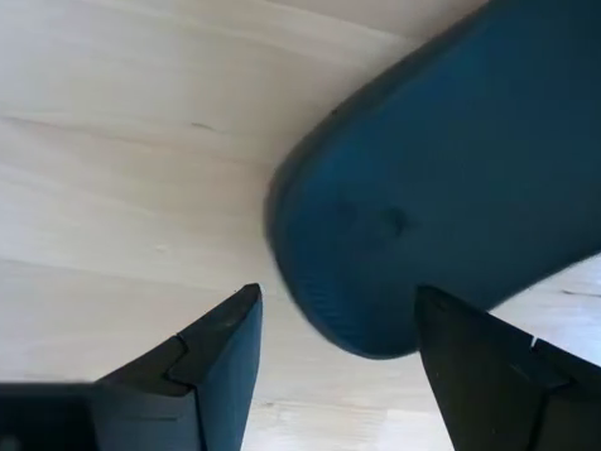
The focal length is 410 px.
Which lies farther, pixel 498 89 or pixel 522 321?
pixel 522 321

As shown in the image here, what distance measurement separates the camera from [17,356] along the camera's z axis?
0.467 ft

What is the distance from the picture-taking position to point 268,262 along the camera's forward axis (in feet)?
0.47

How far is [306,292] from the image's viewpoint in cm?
12.2

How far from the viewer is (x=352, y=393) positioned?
0.560 feet

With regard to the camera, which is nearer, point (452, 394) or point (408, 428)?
point (452, 394)

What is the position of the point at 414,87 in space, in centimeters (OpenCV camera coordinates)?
(3.1, -3.8, 11.2)

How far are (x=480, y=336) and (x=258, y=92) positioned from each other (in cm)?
9.1

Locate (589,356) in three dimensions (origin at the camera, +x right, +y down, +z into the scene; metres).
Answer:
(0.129, 0.059, 0.184)

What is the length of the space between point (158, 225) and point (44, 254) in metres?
0.04

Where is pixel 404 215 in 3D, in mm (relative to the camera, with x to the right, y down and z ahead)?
(31, -3, 122)

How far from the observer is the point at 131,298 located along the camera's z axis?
14.1 centimetres

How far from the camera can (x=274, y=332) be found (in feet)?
0.51

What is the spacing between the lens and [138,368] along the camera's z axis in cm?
6.2

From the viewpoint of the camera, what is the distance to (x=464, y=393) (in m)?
0.08

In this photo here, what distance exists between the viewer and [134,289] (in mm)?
140

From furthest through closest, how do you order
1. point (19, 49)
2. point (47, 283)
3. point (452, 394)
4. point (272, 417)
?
point (272, 417), point (47, 283), point (19, 49), point (452, 394)

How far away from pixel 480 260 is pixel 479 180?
1.05 inches

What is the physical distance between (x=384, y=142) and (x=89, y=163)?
8.9cm

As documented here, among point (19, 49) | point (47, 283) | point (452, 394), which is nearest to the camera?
point (452, 394)

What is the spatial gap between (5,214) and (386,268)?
12.0 centimetres

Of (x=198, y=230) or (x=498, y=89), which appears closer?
(x=498, y=89)

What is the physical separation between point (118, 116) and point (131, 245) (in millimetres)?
42
